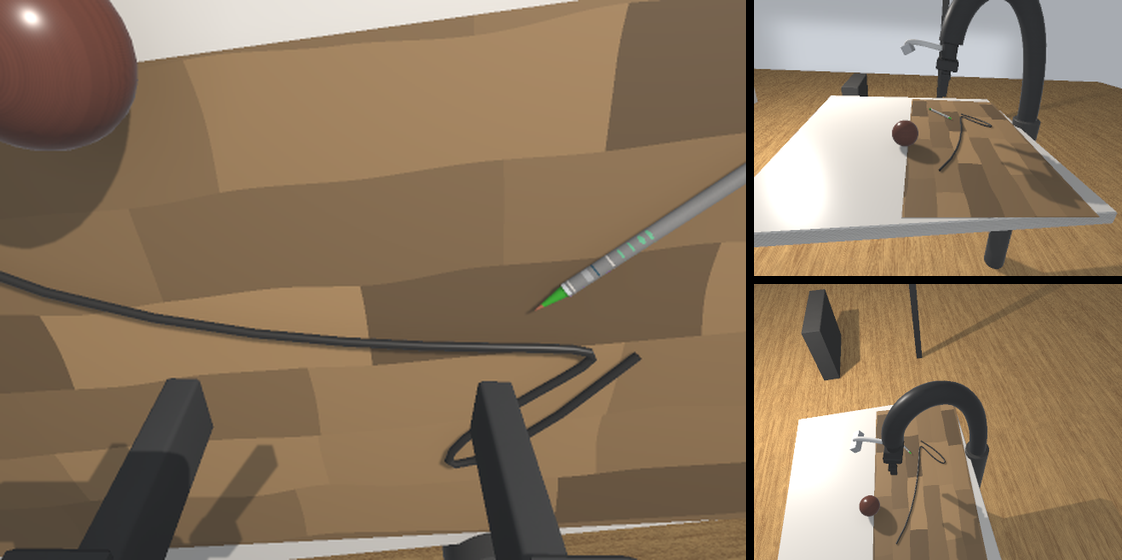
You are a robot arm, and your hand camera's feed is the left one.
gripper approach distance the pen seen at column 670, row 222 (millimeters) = 109
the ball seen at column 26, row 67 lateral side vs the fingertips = left
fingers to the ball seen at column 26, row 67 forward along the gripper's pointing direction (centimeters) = 6.2
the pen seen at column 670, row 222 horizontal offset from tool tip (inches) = right: 5.9
